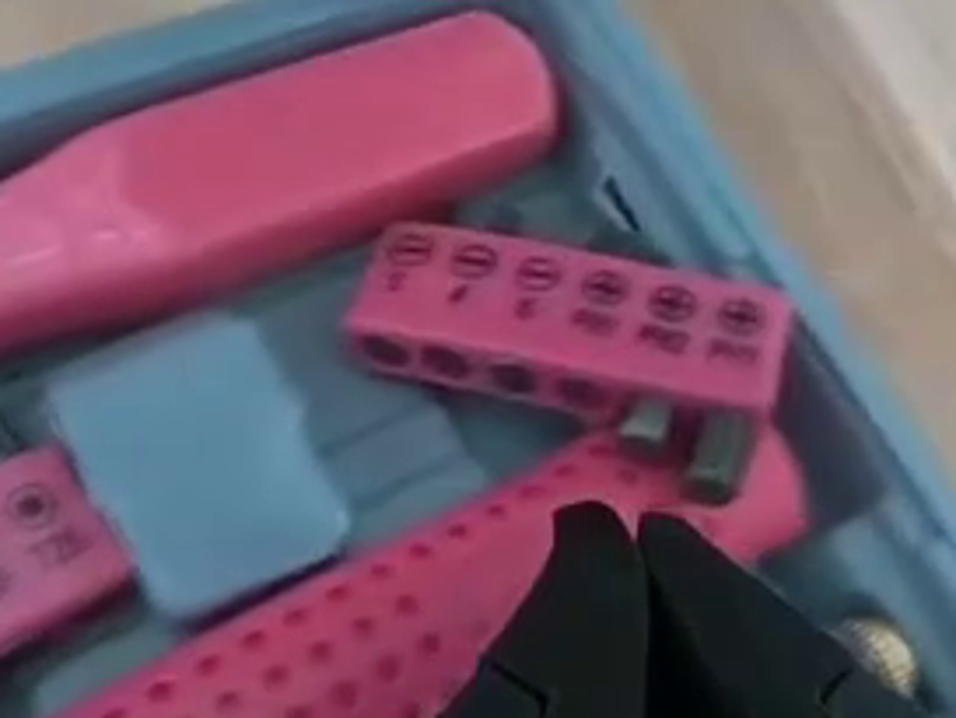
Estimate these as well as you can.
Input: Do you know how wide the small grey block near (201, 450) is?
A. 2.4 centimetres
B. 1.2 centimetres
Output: A. 2.4 centimetres
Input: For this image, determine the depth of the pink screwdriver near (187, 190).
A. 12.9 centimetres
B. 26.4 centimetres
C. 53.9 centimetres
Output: A. 12.9 centimetres
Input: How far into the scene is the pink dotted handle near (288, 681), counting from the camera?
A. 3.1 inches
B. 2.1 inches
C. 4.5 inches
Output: C. 4.5 inches
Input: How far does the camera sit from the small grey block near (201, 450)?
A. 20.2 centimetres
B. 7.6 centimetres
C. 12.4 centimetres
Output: C. 12.4 centimetres
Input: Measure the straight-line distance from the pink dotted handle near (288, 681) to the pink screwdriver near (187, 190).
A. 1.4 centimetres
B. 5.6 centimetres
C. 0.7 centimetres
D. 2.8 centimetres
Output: B. 5.6 centimetres
